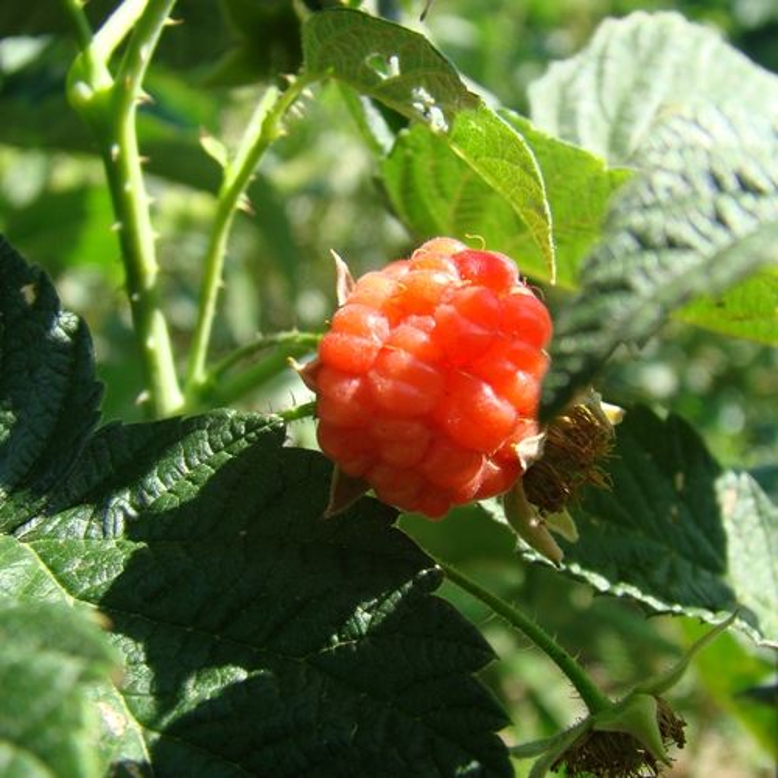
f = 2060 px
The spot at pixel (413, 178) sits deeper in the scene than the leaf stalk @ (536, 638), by 3.3 cm.
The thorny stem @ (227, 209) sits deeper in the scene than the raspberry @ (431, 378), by 2.6 cm.
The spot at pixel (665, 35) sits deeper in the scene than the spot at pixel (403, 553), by 6.3 cm.
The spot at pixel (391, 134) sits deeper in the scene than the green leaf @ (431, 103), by 3.0 cm.
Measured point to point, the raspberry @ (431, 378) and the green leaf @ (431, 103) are 2.5 cm apart.
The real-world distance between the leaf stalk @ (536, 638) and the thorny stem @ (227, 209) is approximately 4.0 cm.
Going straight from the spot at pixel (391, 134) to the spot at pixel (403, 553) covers 5.3 cm.
